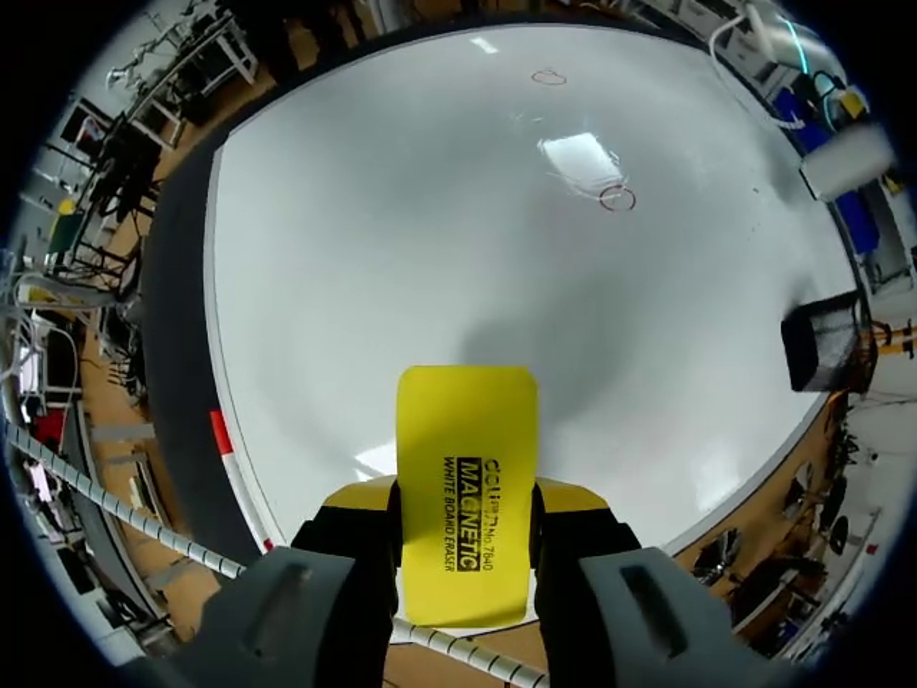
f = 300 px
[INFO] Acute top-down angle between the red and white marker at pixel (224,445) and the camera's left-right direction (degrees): 70°
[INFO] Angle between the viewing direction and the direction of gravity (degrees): 8°
